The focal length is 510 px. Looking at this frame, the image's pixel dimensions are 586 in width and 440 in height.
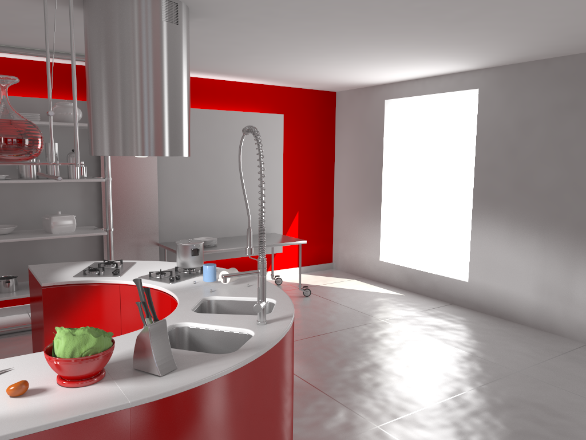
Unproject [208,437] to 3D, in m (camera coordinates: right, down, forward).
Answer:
(-0.31, 0.78, 1.82)

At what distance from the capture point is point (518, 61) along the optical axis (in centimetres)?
493

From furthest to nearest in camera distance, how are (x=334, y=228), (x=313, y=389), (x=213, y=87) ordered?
(x=334, y=228) → (x=213, y=87) → (x=313, y=389)

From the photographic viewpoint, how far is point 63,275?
3.29 meters

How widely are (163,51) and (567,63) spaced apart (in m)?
3.65

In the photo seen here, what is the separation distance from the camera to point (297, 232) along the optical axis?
23.7 ft

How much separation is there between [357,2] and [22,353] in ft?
12.5

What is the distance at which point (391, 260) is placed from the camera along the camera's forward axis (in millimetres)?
6763

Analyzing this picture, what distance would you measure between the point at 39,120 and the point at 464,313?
480cm

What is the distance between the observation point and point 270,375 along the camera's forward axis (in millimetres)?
2138

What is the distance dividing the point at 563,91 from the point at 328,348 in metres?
3.17

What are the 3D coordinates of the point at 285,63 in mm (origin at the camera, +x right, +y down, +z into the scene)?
(-73, -1592, 5182)

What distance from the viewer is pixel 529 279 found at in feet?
16.5

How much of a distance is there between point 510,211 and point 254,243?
2.75 metres

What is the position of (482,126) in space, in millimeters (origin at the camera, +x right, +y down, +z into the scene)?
(2010, -991, 5376)

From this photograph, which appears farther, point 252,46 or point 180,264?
point 252,46

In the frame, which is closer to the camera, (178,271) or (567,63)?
(178,271)

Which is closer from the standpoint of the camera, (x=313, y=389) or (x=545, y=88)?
(x=313, y=389)

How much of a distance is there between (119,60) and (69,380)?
76.7 inches

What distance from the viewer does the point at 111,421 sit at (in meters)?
1.58

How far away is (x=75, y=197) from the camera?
522 centimetres

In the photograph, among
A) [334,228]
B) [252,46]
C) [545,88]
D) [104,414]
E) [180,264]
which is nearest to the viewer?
[104,414]

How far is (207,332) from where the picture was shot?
7.75ft
